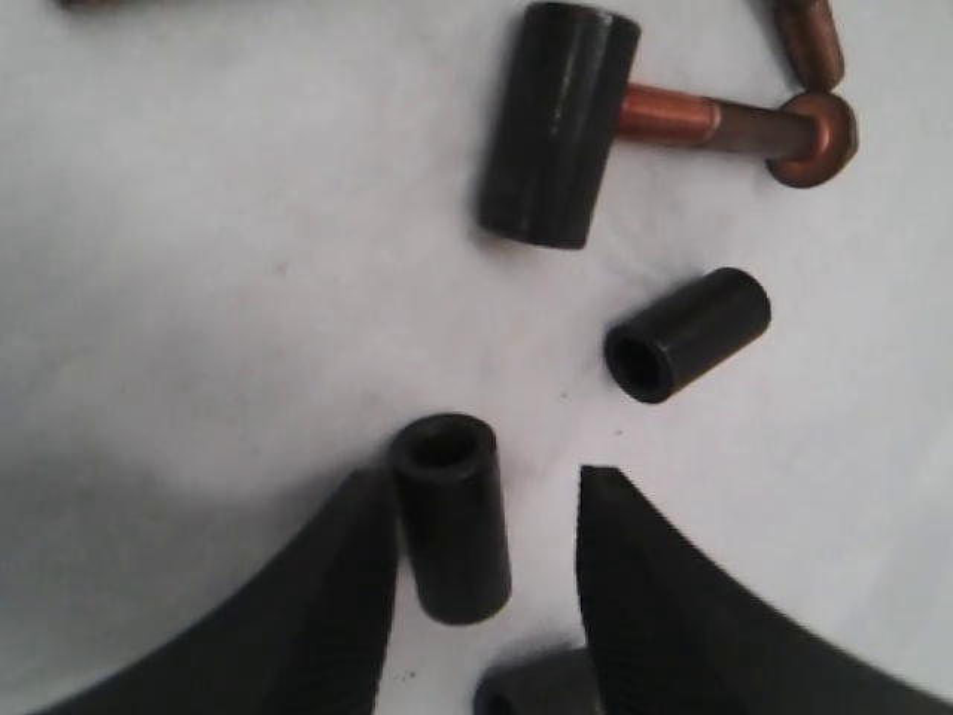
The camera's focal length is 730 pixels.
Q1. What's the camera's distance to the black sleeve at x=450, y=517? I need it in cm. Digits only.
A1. 11.4

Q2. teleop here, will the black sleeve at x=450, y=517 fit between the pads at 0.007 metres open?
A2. No

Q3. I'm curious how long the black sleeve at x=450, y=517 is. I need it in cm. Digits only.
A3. 3.5

